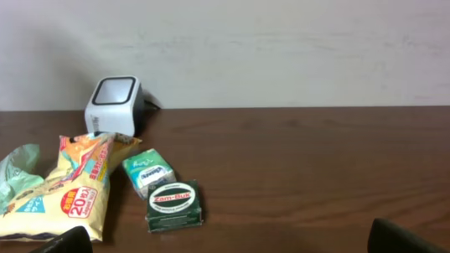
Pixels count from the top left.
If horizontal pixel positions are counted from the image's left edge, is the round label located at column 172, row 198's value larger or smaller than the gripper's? smaller
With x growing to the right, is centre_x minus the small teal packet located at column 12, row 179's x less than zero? no
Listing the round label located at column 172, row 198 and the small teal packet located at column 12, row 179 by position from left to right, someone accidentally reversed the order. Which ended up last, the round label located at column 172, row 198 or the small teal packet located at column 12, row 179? the small teal packet
